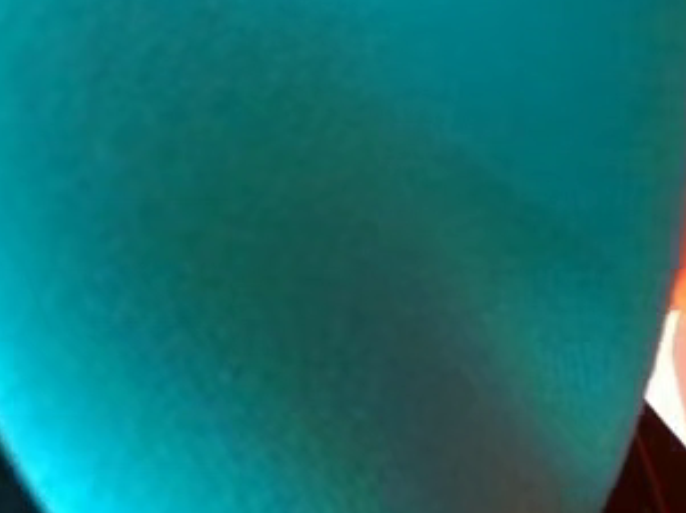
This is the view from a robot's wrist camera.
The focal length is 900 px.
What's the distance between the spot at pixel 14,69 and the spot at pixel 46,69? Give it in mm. From the spot at pixel 14,69 to the spot at pixel 46,69 it is 2 mm.
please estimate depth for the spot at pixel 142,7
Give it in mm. The estimated depth of the spot at pixel 142,7 from the camera is 51 mm.
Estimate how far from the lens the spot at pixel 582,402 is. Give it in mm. The spot at pixel 582,402 is at a depth of 61 mm.
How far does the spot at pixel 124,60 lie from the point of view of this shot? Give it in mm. The z-distance from the camera to the spot at pixel 124,60 is 51 mm.
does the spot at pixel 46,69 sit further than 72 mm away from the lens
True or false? false
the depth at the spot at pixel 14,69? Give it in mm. The camera's distance to the spot at pixel 14,69 comes out to 52 mm.
